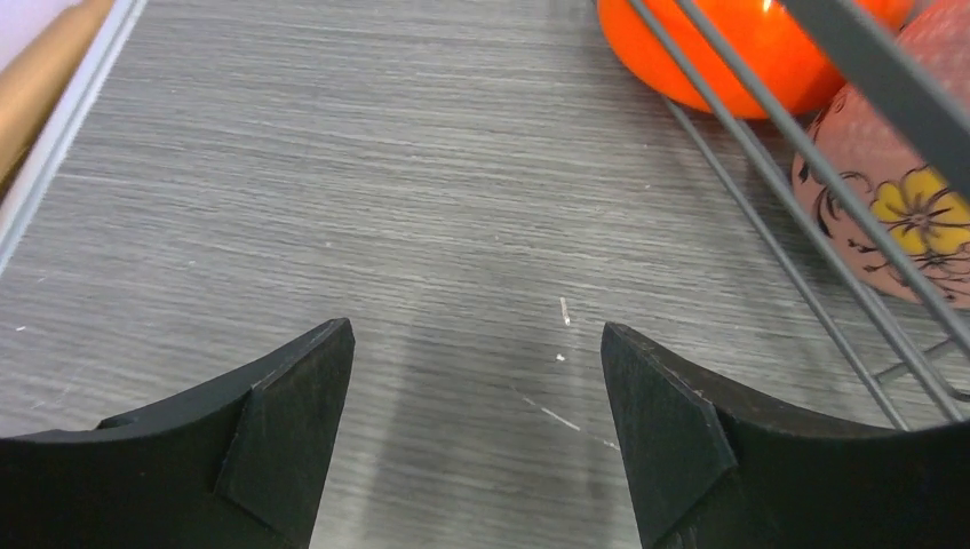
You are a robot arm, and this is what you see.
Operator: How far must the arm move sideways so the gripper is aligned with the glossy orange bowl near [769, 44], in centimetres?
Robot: right: 9.3
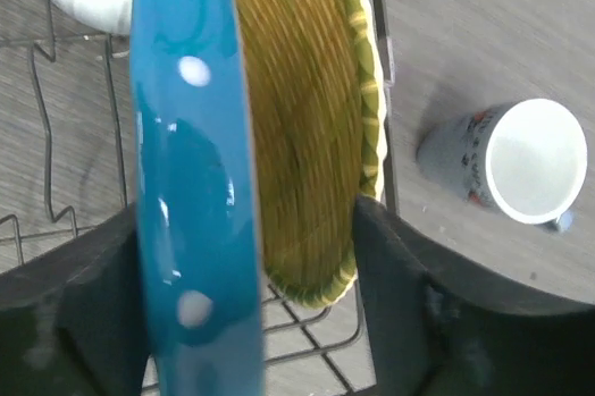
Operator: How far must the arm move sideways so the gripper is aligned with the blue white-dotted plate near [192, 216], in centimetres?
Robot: left: 1.3
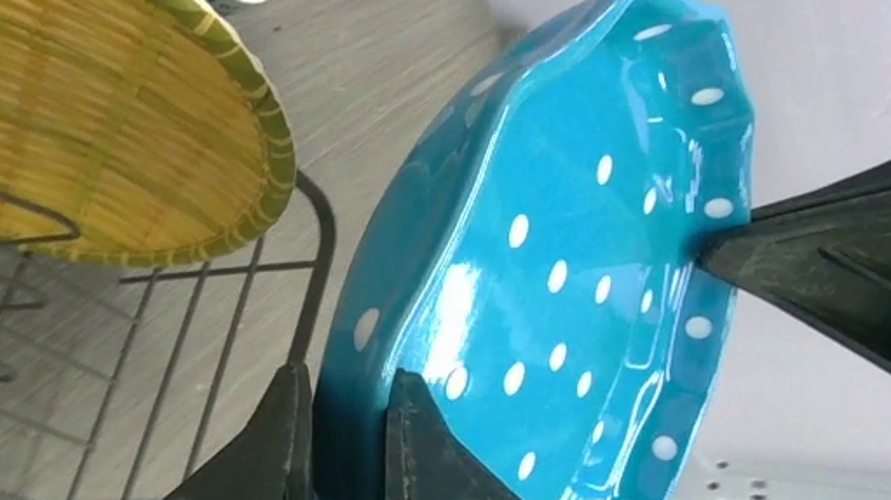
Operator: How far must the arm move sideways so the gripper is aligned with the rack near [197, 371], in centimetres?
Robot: left: 8.5
